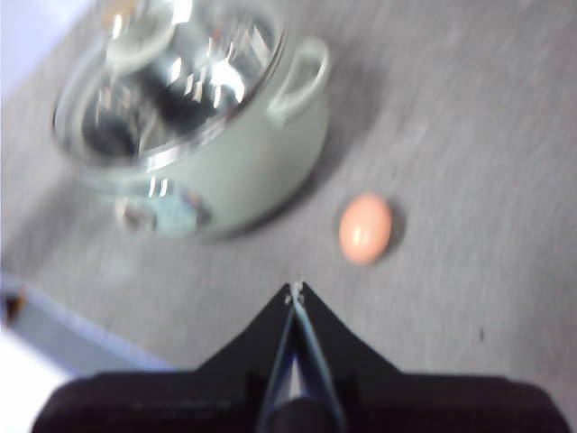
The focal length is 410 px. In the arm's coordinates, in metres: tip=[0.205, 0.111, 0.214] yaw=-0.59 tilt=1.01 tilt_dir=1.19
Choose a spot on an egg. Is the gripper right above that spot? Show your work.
Egg: at (365, 227)
Spot straight below the gripper: (380, 407)
Offset right in the image ≈ 0.008 m, after correcting for the viewing angle (in raw pixels, the point is left of the landing spot)
Offset up in the image ≈ 0.127 m
Image right, in the arm's axes = (cos(yaw), sin(yaw)) = (cos(-0.59), sin(-0.59)) = (0.831, -0.556)
Image up, in the arm's axes = (-sin(yaw), cos(yaw)) = (0.556, 0.831)
Move = offset right * image right + offset up * image up = 0.008 * (0.831, -0.556) + 0.127 * (0.556, 0.831) = (0.077, 0.101) m
Goal = tip + move = (0.205, 0.111) + (0.077, 0.101) = (0.282, 0.212) m
Distance to move = sqrt(0.077^2 + 0.101^2) = 0.127 m
Lined up (within 0.02 m)? 0.127 >= 0.02, so no
